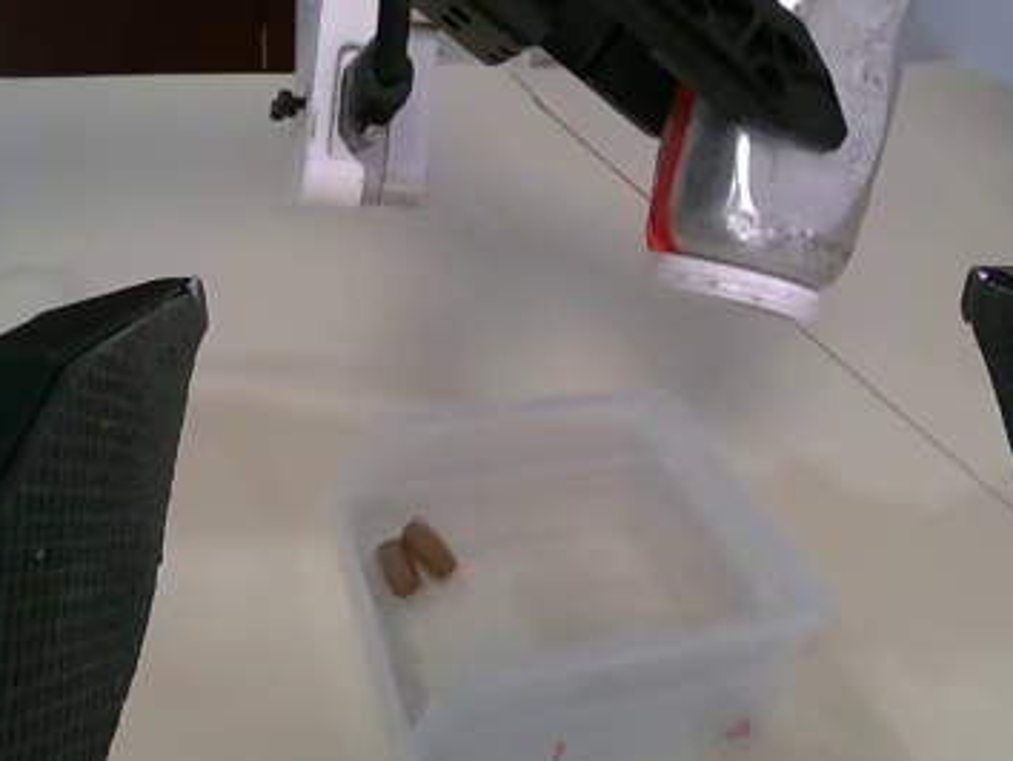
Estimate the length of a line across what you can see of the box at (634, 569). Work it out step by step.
Physical size ≈ 12.1 cm
Edges: (360, 627), (786, 538)
Size in pixels = sqrt((786 - 360)^2 + (627 - 538)^2) = 435 px
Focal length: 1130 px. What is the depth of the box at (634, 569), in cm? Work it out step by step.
Distance from the camera = focal length * physical size / size in pixels = 1130 * 12.1 / 435 = 31.4 cm
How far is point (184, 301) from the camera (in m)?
0.099
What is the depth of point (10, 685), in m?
0.064
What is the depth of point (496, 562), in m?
0.329
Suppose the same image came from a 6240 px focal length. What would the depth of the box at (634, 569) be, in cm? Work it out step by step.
Distance from the camera = focal length * physical size / size in pixels = 6240 * 12.1 / 435 = 173.6 cm
